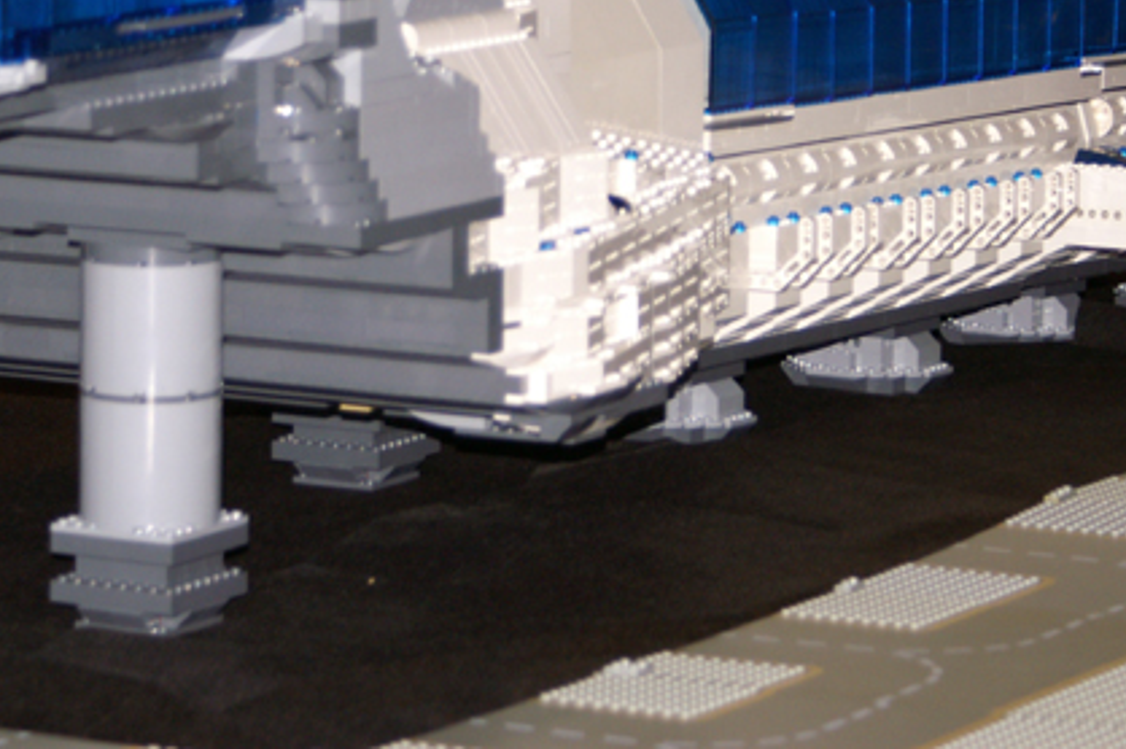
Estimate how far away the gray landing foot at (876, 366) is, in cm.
311.8
